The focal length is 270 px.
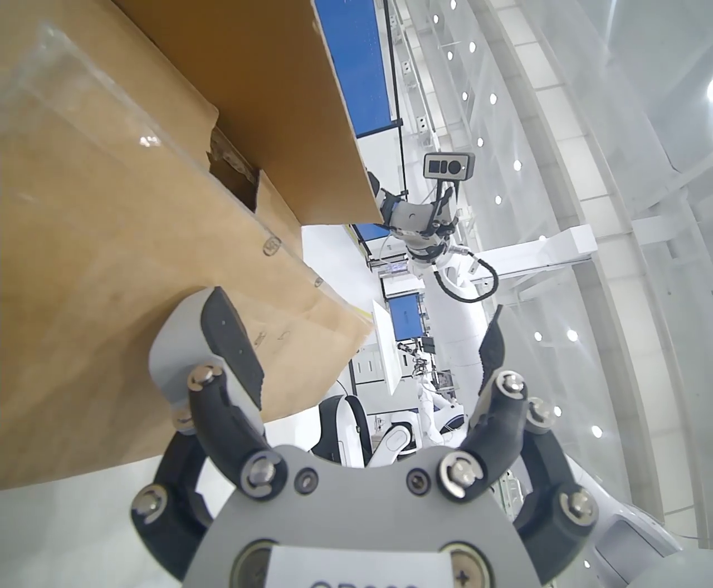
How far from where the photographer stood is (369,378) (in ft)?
10.016

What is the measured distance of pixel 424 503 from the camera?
0.054 m

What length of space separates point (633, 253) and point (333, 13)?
5.620 meters

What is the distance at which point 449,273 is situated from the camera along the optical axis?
43.3 centimetres

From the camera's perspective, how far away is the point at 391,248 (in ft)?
18.461

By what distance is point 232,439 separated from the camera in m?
0.066

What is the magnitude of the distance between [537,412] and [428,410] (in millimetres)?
1771

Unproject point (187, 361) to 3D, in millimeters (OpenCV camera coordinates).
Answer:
(-55, 21, 81)

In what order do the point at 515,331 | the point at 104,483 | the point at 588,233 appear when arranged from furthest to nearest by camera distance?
1. the point at 588,233
2. the point at 104,483
3. the point at 515,331

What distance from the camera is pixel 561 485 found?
0.064m

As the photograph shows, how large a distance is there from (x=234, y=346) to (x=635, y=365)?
243.02 inches

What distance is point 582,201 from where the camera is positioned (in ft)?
14.616

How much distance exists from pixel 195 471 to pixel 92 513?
0.817 ft

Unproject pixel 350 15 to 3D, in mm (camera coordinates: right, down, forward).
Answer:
(-105, -1978, 1769)

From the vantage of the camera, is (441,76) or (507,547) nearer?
(507,547)

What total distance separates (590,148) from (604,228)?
1473mm

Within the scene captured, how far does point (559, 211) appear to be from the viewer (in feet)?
16.262

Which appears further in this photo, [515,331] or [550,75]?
[550,75]

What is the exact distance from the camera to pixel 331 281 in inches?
121.45

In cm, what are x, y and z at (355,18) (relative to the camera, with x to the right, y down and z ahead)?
(-7.5, -197.8, 179.5)

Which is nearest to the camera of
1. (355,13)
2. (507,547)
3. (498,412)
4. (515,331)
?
(507,547)

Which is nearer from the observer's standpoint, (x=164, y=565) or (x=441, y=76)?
(x=164, y=565)

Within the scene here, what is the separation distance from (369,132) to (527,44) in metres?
4.736
